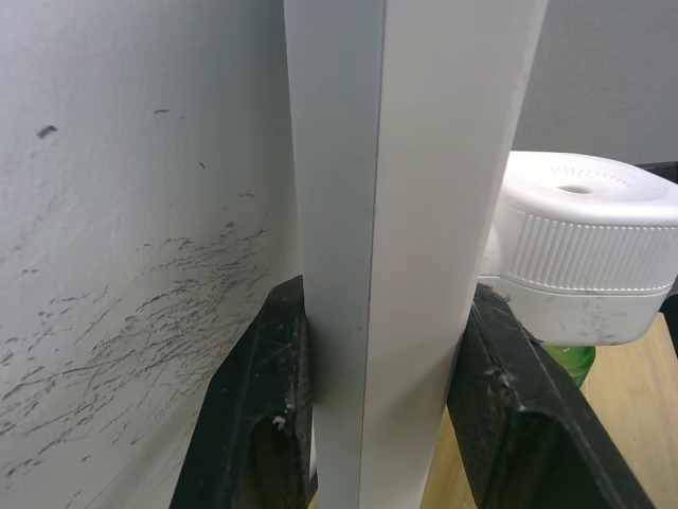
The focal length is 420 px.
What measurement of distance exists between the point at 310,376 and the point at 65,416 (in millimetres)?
50

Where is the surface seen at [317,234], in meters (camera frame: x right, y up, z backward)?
(-0.003, 0.003, -0.065)

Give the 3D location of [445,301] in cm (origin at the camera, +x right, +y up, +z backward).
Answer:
(1.7, -0.8, -6.6)

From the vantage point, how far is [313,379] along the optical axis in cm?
8.0

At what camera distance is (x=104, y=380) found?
87 millimetres

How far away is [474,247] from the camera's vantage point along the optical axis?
0.062 m

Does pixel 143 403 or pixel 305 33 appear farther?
pixel 143 403

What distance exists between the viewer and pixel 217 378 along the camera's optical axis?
64 millimetres

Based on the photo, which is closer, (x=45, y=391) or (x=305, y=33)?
(x=305, y=33)

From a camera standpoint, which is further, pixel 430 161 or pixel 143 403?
pixel 143 403

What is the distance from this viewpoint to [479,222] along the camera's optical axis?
0.060 metres

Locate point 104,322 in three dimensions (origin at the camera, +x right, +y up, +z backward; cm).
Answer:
(-4.6, -1.4, -8.2)

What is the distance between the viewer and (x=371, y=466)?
0.283 feet

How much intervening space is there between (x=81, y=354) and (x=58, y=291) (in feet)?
0.050

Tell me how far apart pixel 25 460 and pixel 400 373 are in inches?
2.81

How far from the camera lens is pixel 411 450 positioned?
3.37 inches

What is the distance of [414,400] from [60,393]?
0.219 feet

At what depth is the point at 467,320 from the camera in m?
0.071

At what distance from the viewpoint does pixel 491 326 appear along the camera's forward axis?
0.069 metres

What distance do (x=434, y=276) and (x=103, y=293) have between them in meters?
0.062

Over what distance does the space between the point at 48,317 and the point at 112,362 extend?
0.019m
